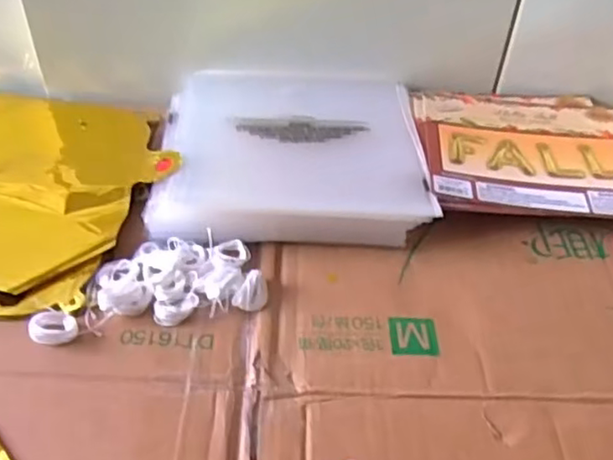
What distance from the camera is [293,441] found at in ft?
1.334

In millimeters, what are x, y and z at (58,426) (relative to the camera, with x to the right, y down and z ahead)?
(-153, 121, 405)

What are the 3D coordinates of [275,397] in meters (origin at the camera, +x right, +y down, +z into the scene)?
(-0.020, 0.109, 0.428)

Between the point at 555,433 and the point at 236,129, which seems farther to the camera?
the point at 236,129

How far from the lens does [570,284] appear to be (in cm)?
50.9

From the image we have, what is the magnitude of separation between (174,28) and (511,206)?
1.377 feet

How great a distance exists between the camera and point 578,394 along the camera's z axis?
433 millimetres

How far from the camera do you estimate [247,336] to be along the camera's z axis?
0.464 meters

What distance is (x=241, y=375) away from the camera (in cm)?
43.9

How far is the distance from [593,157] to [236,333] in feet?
1.197

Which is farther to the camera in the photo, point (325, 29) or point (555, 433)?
point (325, 29)

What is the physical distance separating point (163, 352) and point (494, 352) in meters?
0.229

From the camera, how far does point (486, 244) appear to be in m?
0.543

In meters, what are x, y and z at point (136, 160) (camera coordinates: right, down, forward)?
(-0.150, -0.061, 0.578)

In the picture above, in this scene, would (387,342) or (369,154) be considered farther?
(369,154)

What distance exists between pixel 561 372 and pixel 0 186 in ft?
1.538

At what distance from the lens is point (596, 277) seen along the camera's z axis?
0.519 metres

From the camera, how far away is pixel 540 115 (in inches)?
25.41

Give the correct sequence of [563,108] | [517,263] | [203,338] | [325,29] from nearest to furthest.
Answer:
1. [203,338]
2. [517,263]
3. [563,108]
4. [325,29]

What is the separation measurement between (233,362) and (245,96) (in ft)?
0.955

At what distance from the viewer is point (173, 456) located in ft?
1.294

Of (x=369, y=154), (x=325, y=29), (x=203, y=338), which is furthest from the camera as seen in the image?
(x=325, y=29)

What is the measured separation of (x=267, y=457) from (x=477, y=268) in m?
0.228
